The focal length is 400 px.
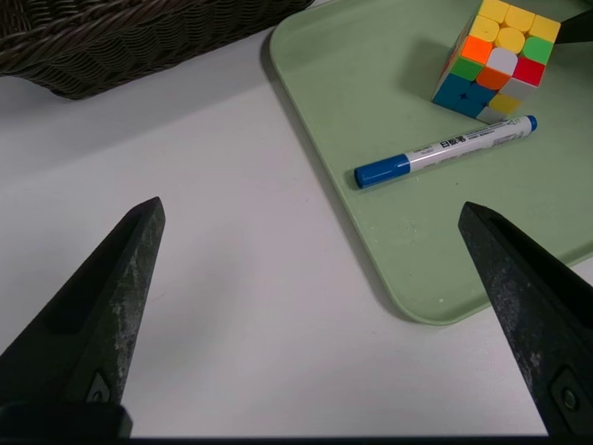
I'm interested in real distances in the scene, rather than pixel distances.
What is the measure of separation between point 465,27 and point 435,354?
0.790 feet

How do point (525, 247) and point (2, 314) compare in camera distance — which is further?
point (2, 314)

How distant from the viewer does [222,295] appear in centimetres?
27.9

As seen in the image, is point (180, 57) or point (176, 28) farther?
point (180, 57)

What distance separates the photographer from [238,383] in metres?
0.264

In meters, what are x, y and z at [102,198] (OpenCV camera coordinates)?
(-0.147, -0.018, 0.295)

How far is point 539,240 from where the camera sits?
0.296 meters

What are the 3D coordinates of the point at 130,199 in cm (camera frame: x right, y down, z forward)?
(-12.6, -1.7, 29.5)

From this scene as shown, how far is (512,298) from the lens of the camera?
9.8 cm

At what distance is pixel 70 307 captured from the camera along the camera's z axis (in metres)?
0.076

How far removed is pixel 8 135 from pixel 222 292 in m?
0.216

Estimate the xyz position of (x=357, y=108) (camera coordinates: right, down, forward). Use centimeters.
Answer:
(4.8, -9.1, 32.0)

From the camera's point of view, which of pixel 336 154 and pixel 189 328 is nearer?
pixel 189 328

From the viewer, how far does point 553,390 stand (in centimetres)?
8.4

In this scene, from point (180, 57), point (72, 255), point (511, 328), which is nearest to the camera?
point (511, 328)

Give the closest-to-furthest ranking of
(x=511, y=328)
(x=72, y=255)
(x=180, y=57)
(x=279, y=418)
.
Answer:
(x=511, y=328) < (x=279, y=418) < (x=72, y=255) < (x=180, y=57)

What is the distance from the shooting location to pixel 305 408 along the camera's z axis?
0.857 feet

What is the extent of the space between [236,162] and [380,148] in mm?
112

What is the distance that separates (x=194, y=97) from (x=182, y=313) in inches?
6.70

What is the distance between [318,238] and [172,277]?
10.9 centimetres

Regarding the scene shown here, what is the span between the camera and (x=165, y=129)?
31.1cm

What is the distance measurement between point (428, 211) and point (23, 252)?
30.0cm

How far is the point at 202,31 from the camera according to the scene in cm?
29.4
